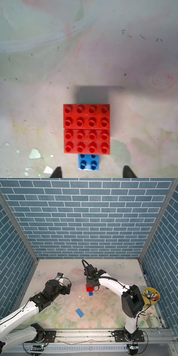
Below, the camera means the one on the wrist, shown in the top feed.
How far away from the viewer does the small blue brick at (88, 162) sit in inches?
6.7
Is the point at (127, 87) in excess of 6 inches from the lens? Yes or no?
Yes
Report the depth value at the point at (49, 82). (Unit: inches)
8.5
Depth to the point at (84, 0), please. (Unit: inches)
8.5
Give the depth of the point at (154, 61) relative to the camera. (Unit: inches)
7.8
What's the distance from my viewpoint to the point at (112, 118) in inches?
7.9
